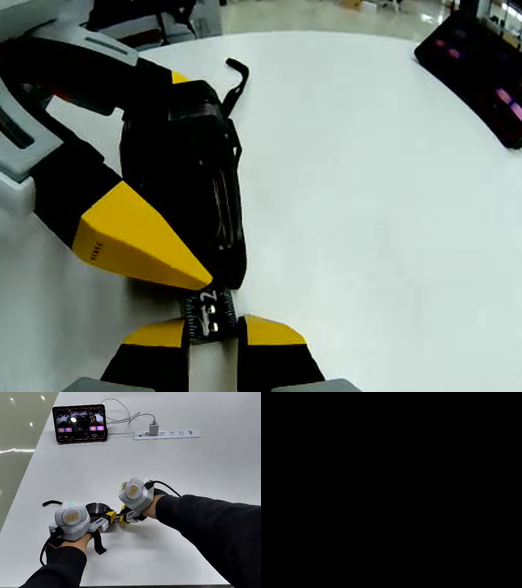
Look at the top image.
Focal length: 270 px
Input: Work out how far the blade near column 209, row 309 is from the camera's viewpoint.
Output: 12cm.
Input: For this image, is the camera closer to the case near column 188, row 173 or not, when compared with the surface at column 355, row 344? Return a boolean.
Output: True
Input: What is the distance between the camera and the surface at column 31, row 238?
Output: Estimated at 15cm.
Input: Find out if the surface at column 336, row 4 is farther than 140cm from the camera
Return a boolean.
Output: True
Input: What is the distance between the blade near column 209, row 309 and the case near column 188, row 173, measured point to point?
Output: About 7cm apart.
